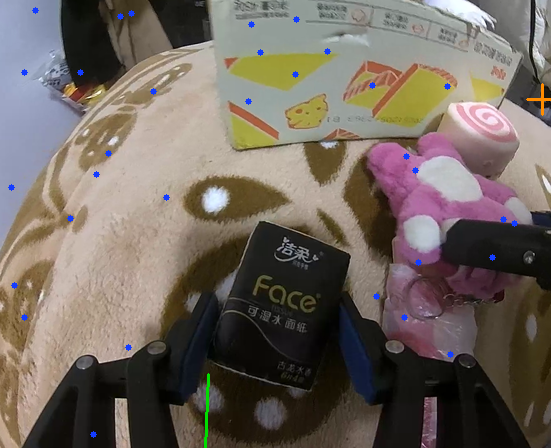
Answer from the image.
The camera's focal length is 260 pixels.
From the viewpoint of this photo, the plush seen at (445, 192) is 10.6 cm away.
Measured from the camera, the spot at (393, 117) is 16.2 cm away.
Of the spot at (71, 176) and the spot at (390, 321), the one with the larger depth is the spot at (71, 176).
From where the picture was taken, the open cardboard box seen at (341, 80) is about 13.4 cm away.
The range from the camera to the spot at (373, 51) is 11.6 cm.
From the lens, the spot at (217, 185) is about 16.2 cm away.
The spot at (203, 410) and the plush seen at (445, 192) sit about 16.5 cm from each other.
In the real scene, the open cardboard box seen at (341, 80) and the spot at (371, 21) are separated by 4.4 cm, point to point.
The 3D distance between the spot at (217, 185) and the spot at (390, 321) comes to 13.1 cm.
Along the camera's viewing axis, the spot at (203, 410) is 10.3 cm out.
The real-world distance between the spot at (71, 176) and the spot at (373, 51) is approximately 28.4 cm.
